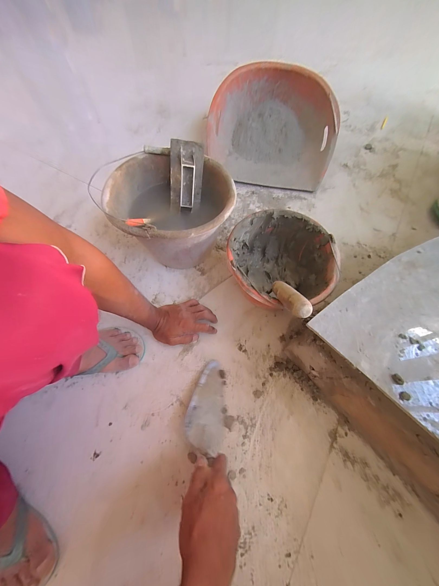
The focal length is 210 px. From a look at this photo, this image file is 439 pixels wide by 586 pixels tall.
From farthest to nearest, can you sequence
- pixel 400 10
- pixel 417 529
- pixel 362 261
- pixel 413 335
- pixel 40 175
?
pixel 400 10 > pixel 40 175 > pixel 362 261 > pixel 417 529 > pixel 413 335

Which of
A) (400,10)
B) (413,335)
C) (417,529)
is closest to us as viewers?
(413,335)

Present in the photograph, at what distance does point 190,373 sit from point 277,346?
0.22 meters

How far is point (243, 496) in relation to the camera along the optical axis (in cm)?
40.8

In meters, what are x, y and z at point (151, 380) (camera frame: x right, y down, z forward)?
(-0.158, 0.204, 0.486)

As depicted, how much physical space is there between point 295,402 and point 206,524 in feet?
0.91

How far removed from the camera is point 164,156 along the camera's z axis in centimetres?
50.7

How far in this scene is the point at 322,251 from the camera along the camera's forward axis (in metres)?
0.48

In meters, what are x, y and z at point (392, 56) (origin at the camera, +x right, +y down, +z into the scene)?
(0.837, -1.141, 1.007)

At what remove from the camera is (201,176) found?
20.52 inches

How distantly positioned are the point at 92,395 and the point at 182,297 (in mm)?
307

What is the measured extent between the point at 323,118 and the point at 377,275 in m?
0.67

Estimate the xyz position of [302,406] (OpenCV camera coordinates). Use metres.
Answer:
(0.186, 0.255, 0.469)

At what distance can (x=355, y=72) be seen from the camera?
41.43 inches

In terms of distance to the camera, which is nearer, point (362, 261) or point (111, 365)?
point (111, 365)

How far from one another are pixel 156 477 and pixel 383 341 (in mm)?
495

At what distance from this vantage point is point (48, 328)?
0.14m

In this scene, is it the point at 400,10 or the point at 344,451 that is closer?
the point at 344,451

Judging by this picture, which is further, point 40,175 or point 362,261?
point 40,175

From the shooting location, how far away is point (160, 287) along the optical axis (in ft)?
1.91

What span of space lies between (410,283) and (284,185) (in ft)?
1.69

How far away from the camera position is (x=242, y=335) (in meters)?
0.53

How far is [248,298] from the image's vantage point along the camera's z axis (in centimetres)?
56.2
